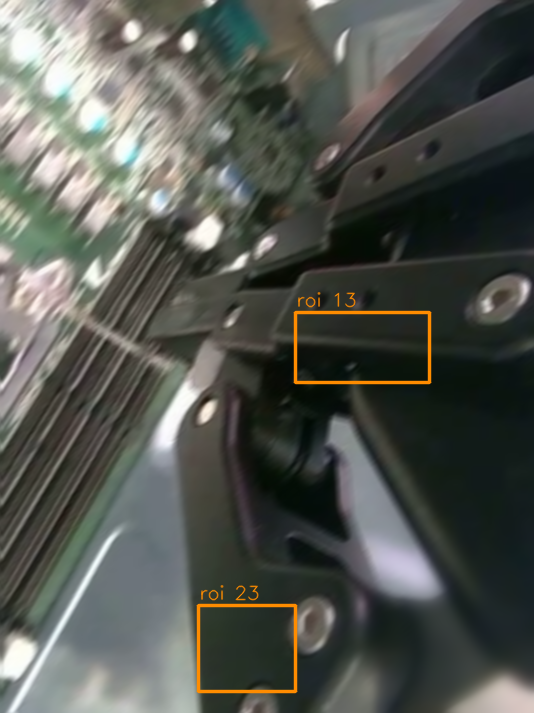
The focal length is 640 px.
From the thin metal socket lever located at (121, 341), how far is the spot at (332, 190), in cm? 11.8 centimetres
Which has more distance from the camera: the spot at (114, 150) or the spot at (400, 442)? the spot at (114, 150)
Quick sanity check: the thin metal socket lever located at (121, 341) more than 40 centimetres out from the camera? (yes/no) no
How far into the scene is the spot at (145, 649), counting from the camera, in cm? 18.5 centimetres
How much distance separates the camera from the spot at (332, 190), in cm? 12.1 centimetres
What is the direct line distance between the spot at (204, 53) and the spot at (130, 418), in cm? 13.5 centimetres
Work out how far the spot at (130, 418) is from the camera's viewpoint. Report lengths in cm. 22.6 centimetres
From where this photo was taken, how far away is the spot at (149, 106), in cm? 21.7 centimetres
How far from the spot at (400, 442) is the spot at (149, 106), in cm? 17.8 centimetres
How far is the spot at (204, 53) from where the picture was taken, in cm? 23.0 centimetres
